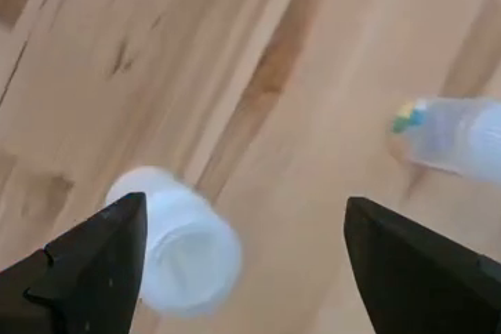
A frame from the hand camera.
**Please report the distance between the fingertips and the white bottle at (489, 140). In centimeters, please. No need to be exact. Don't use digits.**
twelve centimetres

